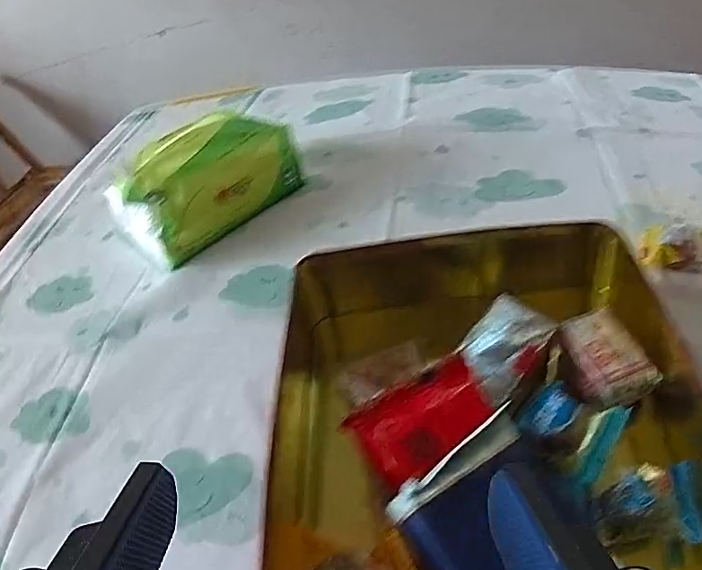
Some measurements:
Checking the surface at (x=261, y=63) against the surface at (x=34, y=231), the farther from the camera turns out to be the surface at (x=261, y=63).
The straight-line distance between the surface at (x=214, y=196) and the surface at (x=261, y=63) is 1.016m.
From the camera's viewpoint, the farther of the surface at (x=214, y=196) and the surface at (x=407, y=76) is the surface at (x=407, y=76).
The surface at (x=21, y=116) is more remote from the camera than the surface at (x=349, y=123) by 0.936m.
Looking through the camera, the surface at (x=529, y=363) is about 0.240m away.
